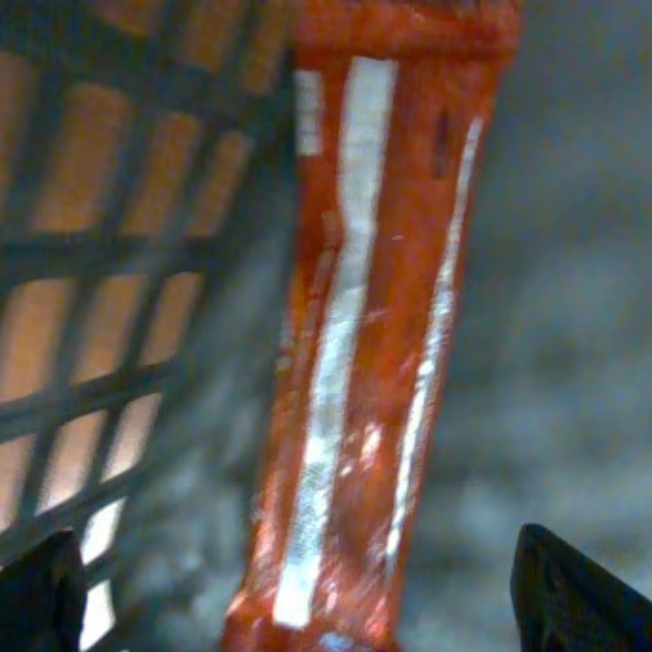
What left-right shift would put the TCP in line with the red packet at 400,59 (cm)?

That's 2.3 centimeters right.

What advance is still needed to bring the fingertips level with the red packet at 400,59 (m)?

Around 0.085 meters to go.

